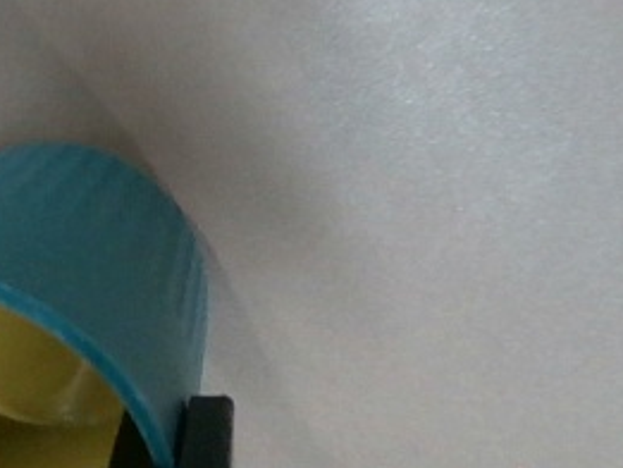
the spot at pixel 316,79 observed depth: 0.22 metres.
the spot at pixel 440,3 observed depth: 0.21 metres.
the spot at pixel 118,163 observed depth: 0.21 metres.
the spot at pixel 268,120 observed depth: 0.22 metres.
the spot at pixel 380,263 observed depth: 0.23 metres.
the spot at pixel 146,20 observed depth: 0.21 metres.
